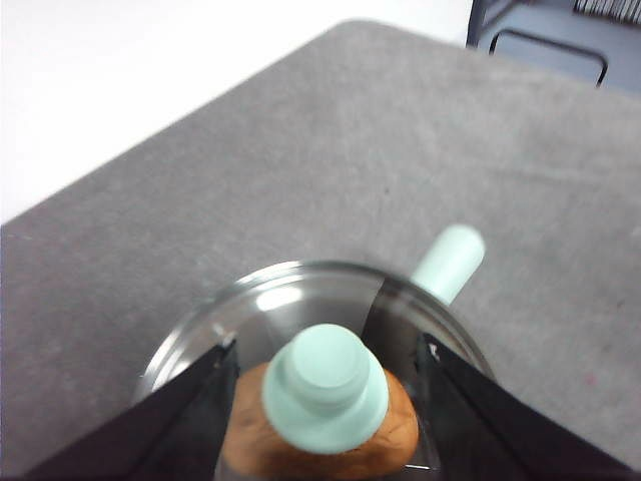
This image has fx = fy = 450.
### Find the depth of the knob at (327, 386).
~6.4 inches.

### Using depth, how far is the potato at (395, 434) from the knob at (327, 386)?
~2.0 inches.

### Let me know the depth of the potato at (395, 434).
~7.6 inches.

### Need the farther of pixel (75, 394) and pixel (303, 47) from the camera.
Pixel (303, 47).

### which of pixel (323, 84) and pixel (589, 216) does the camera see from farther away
Pixel (323, 84).

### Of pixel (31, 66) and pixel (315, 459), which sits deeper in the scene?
Pixel (31, 66).

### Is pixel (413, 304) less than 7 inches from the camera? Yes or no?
No.

